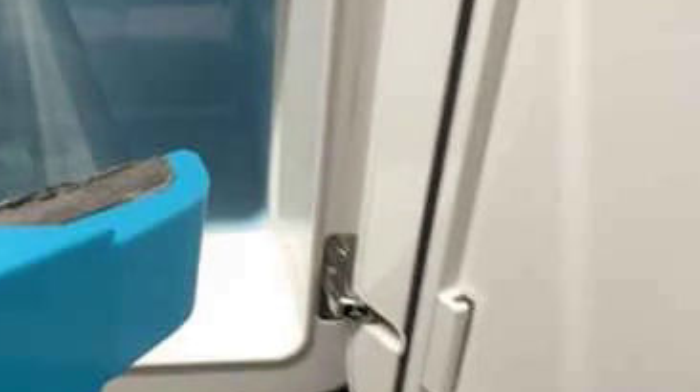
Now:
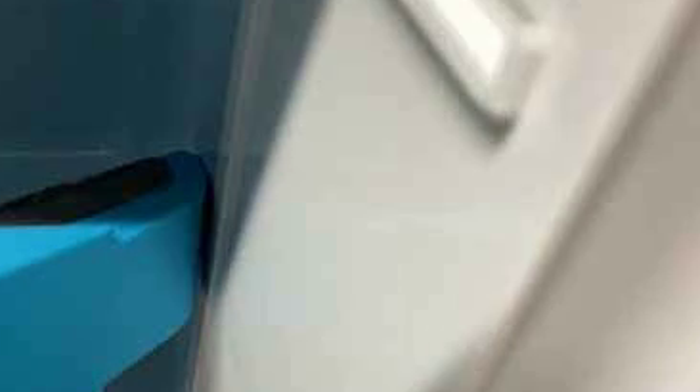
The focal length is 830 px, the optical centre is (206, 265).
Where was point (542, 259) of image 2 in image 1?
out of view
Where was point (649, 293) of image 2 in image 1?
out of view
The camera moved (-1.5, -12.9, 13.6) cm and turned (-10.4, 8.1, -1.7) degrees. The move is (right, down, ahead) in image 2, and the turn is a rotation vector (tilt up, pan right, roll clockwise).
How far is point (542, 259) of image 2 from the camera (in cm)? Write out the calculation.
Same point in image 1: out of view, so can't triangulate
Depth ≈ 6.1 cm
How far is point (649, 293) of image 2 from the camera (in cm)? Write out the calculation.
Same point in image 1: out of view, so can't triangulate
Depth ≈ 6.4 cm
